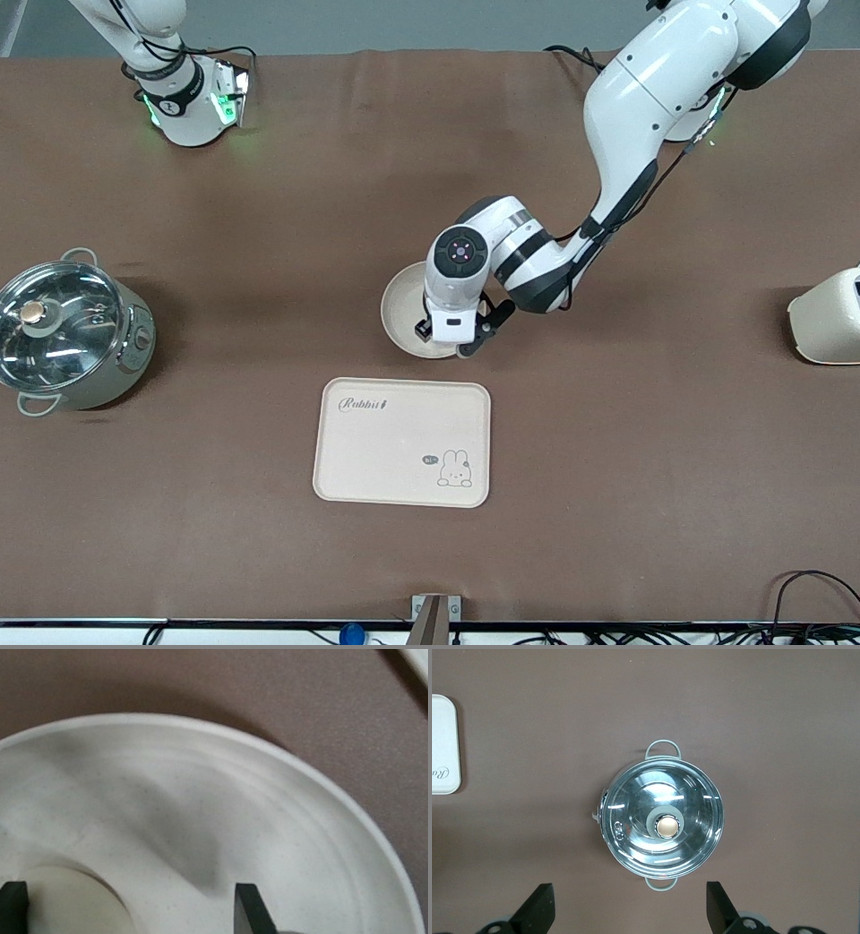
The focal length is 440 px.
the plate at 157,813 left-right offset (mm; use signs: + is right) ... 10
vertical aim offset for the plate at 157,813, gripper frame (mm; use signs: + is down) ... -40
